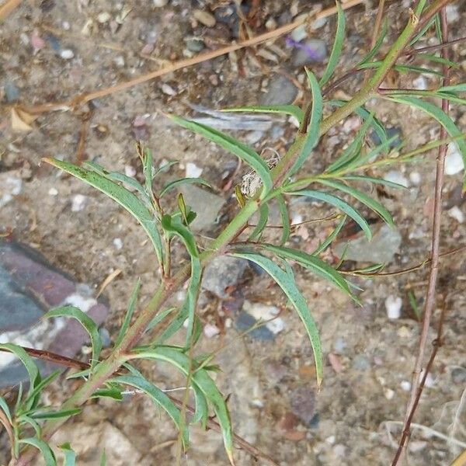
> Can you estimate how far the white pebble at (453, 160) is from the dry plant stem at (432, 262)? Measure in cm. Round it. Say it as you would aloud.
five centimetres
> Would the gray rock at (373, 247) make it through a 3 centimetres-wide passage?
yes
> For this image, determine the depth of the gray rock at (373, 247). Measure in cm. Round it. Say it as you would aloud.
forty centimetres
